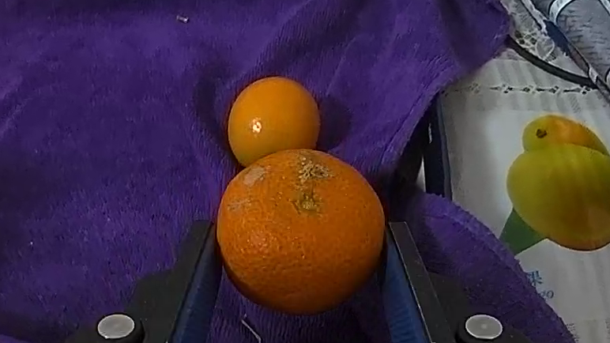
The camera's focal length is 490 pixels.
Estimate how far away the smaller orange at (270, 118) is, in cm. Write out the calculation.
True span ≈ 3.2 cm
Edges: (227, 130), (318, 106)
Span in pixels = √((318 - 227)² + (130 - 106)²) = 94 px
Depth = focal length × true span / span in pixels = 490 × 3.2 / 94 = 16.7 cm
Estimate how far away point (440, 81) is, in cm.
15.7
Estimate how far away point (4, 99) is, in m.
0.22
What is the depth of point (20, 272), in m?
0.15
